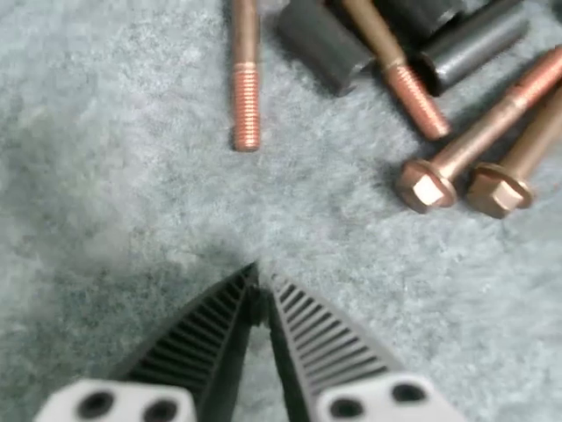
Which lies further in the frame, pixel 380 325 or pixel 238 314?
pixel 380 325

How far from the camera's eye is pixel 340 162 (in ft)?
0.440

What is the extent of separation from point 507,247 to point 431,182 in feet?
0.113

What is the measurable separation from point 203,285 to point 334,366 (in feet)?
0.212

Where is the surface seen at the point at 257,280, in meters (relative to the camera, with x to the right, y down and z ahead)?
(-0.007, 0.022, 0.125)

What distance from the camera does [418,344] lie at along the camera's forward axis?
0.127 m

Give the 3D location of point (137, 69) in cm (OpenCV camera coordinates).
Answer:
(-5.2, -5.1, 14.3)

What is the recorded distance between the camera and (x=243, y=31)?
135mm

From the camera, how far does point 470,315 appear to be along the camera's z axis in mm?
126

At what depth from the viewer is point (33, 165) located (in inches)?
5.67

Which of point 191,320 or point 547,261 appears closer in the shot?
point 191,320

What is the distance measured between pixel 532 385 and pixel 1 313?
0.589 feet

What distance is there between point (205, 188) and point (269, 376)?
6.7 centimetres

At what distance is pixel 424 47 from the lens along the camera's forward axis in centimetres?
12.6

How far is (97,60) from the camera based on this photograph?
0.475 ft

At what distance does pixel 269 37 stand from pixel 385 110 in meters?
0.048

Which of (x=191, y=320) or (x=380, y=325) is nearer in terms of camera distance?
(x=191, y=320)

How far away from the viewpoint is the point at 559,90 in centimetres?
12.2

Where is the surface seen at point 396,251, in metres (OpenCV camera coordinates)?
(0.038, 0.014, 0.130)

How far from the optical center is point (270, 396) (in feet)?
0.427

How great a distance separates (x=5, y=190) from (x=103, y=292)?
0.173 ft
